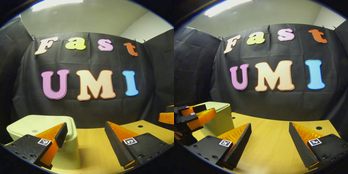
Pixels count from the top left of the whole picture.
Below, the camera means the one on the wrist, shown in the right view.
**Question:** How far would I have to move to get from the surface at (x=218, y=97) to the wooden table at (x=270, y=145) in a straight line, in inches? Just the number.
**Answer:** 40.7

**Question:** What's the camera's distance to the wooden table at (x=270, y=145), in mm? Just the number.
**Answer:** 361

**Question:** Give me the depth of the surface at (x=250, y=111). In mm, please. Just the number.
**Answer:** 847

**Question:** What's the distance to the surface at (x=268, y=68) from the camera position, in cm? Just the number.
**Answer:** 74.8

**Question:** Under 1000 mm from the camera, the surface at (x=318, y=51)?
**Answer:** Yes.

